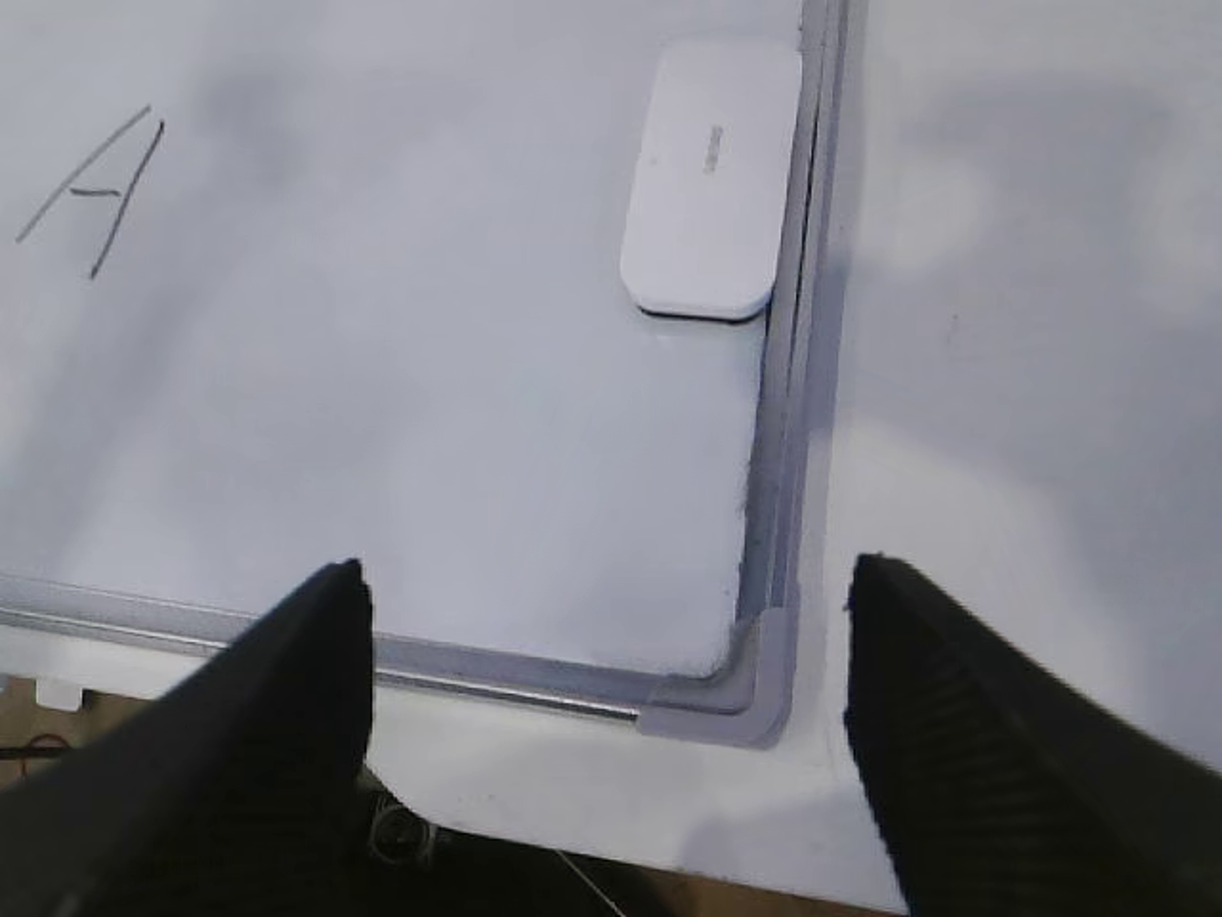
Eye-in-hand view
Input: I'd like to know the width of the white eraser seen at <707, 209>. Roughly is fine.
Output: Around 0.06 meters across.
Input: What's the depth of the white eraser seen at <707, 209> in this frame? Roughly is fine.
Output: About 0.36 meters.
